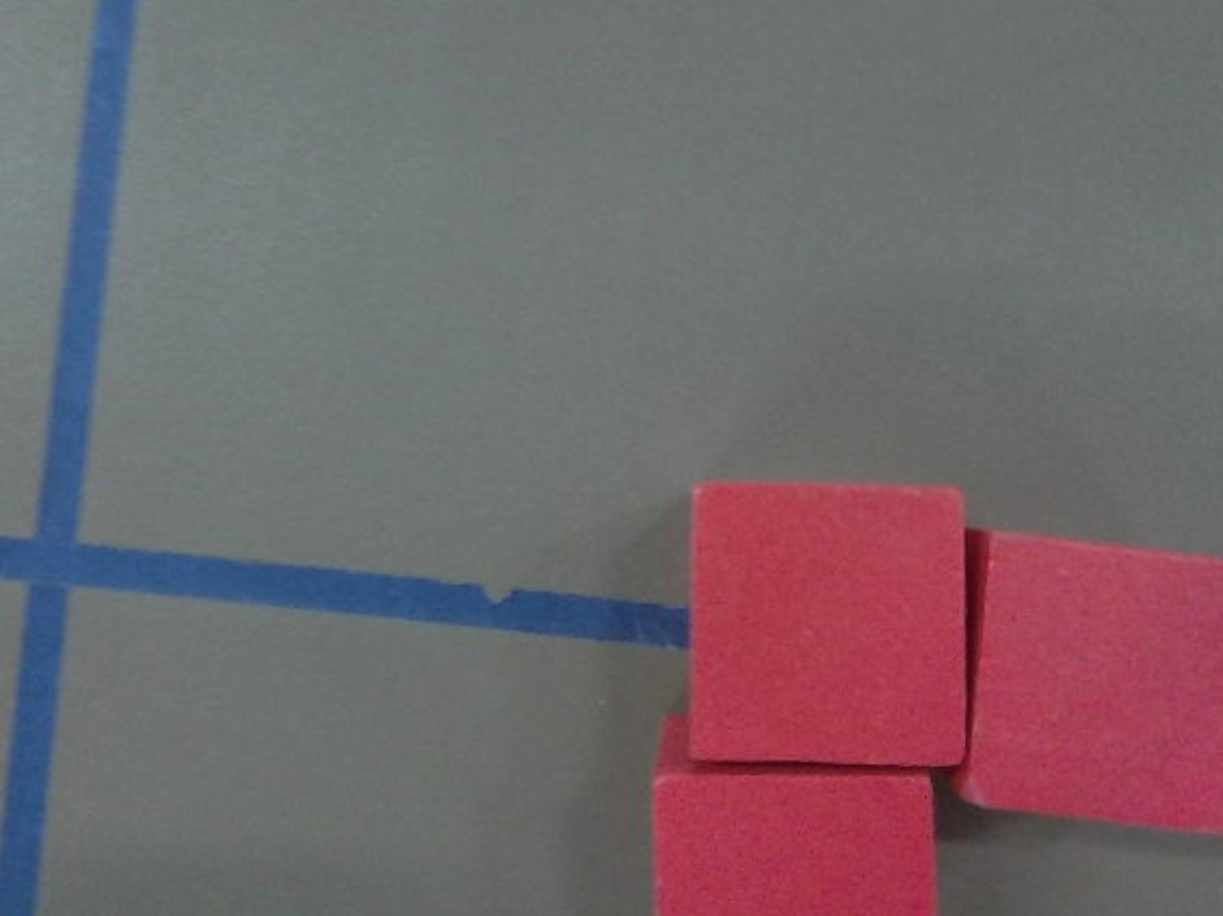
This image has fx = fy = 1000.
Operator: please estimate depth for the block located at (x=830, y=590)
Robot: 7.4 inches
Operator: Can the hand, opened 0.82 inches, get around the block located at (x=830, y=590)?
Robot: no
